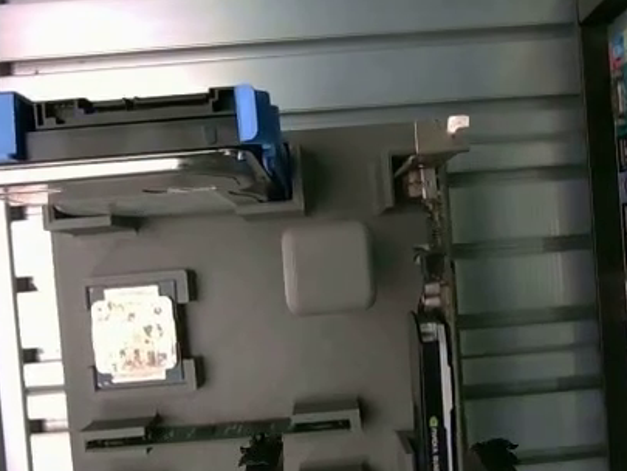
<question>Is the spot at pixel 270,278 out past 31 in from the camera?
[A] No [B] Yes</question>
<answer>A</answer>
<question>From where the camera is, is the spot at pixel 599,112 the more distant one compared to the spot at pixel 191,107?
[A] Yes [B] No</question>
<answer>A</answer>
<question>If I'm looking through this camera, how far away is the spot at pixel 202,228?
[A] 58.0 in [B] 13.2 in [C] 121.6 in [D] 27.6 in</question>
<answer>B</answer>
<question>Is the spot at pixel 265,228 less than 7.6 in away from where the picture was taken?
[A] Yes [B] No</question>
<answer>B</answer>
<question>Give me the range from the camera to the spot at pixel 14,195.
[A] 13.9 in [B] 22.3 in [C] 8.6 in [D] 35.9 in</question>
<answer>C</answer>
